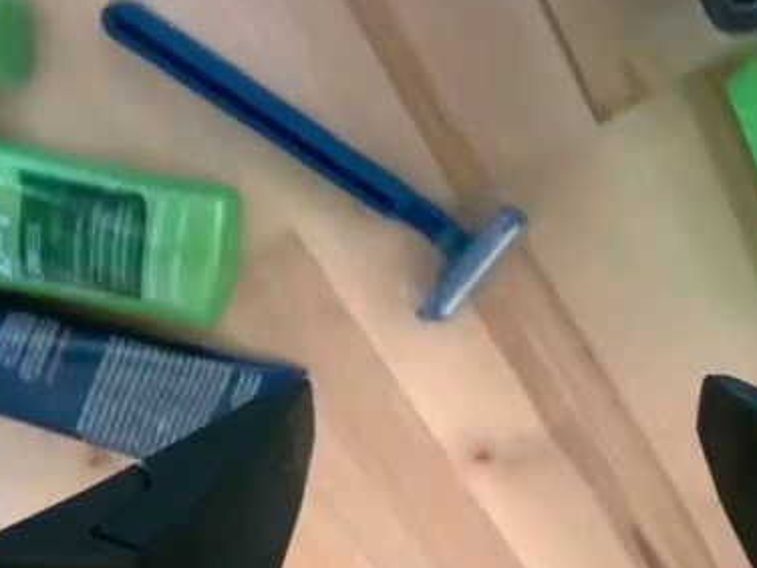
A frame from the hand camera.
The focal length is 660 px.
1. What's the hand-relative offset to the blue razor? Round it. Reply in plain English.
To touch the blue razor, the robot must shift its gripper 5 centimetres to the left, 3 centimetres up and 8 centimetres forward.
2. If the gripper moves 2 centimetres in the direction it points, is it still short of the dark tube, or not? Reply YES or NO.
YES
3. What would it take, sideways and vertically, for the arm to point at the green Pert bottle? Round it. Reply in plain English.
The alignment correction needed for the green Pert bottle in the gripper's frame is 11 centimetres to the left and 2 centimetres up.
4. Left or right: where is the dark tube relative to the jaws? Reply in plain English.
Compared with the jaws, the dark tube is off to the left.
5. How far forward, along the gripper's axis, is the green Pert bottle from the tips of the jaws? Round it. Reply in plain English.
The remaining forward travel before the fingers are even with the green Pert bottle is 5 centimetres.
